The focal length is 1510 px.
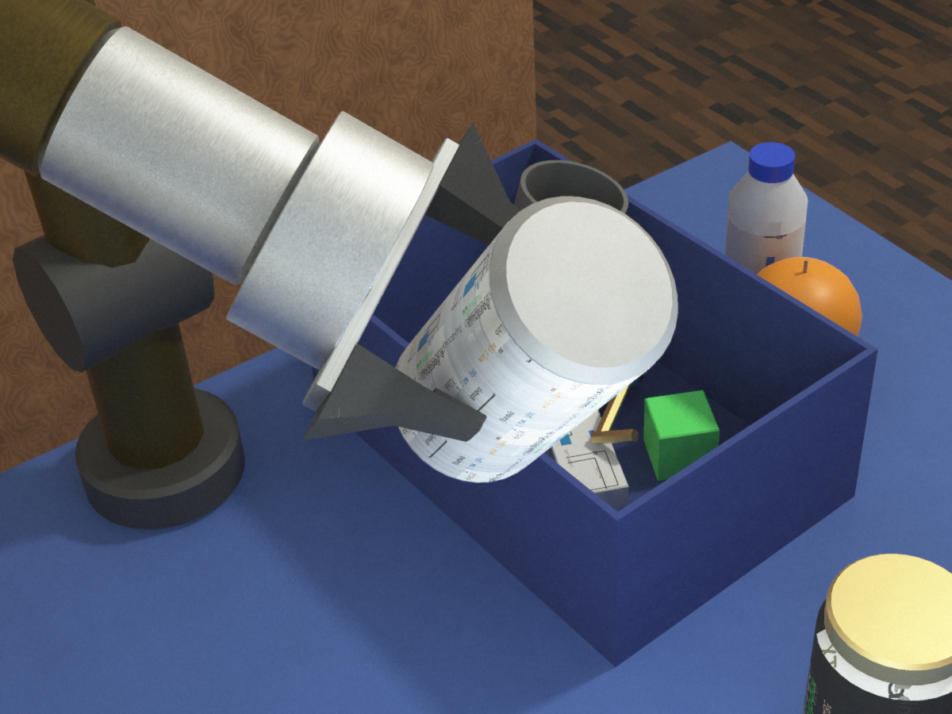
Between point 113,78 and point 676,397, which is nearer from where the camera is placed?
point 113,78

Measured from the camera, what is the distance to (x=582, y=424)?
36.67 inches

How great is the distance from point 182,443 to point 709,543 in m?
0.329

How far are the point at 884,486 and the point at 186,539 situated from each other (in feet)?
1.429

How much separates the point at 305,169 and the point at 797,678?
1.543 feet

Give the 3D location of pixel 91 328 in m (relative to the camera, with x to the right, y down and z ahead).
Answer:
(-0.212, -0.016, 0.835)

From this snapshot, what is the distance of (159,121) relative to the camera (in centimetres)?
49.3

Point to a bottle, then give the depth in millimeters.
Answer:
[766, 210], 1017 millimeters

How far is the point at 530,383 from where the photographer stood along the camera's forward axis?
0.488 metres

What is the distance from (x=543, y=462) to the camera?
80.5 cm

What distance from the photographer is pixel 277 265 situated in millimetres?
491

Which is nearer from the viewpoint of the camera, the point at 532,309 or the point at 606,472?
the point at 532,309

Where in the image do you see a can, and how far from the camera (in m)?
(542,333), 0.474 m

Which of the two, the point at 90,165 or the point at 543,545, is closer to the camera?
the point at 90,165

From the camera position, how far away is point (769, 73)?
2742 mm

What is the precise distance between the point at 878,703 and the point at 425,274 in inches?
18.12

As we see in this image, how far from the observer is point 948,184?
8.042ft

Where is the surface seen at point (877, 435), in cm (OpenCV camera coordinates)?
(25.9, 5.0, 97.6)

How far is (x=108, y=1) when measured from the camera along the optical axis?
1.185m
